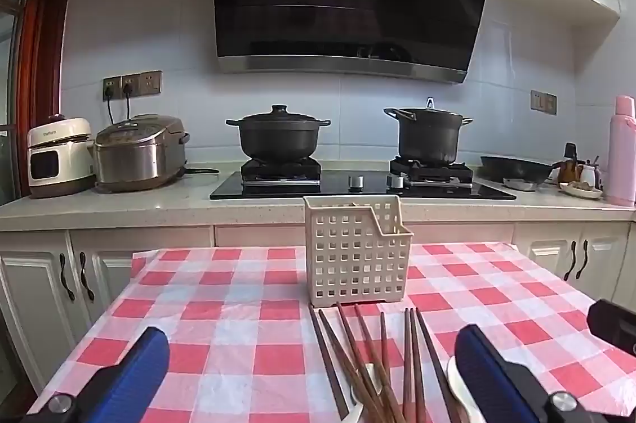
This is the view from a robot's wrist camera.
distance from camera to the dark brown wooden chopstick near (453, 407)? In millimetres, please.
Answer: approximately 288 mm
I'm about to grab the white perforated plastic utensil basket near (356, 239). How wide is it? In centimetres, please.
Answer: approximately 14.7 cm
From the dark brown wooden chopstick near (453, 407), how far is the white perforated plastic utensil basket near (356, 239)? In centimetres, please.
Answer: approximately 25.3 cm
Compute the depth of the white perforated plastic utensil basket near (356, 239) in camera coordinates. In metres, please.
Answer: approximately 0.467 m
